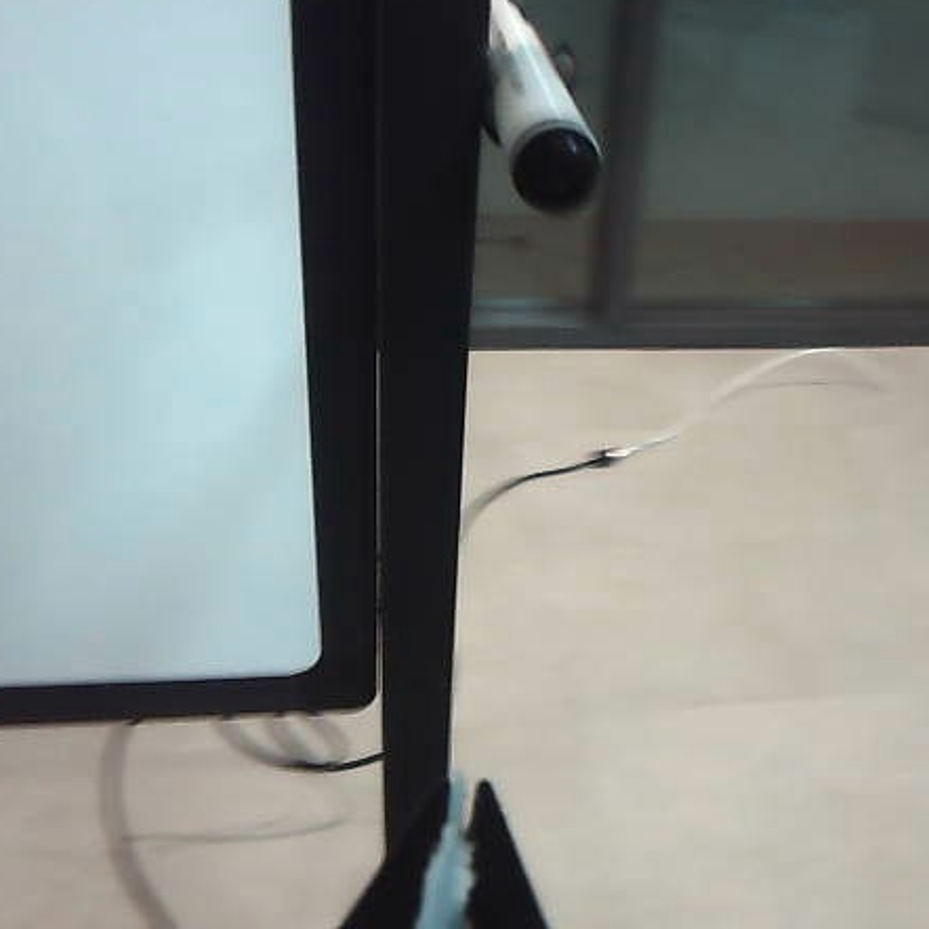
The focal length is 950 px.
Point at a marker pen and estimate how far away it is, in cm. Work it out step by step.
Location: (534, 104)
Edge pixels: (483, 125), (567, 81)
Apparent size = sqrt((567 - 483)^2 + (125 - 81)^2) = 95 px
Real size: about 1.7 cm
Distance from the camera = focal length * real size / apparent size = 950 * 1.7 / 95 = 17.0 cm
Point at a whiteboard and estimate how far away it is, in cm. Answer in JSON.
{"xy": [83, 299], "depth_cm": 20.9}
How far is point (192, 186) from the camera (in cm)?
19.9
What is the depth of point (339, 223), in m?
0.20
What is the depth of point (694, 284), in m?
1.83
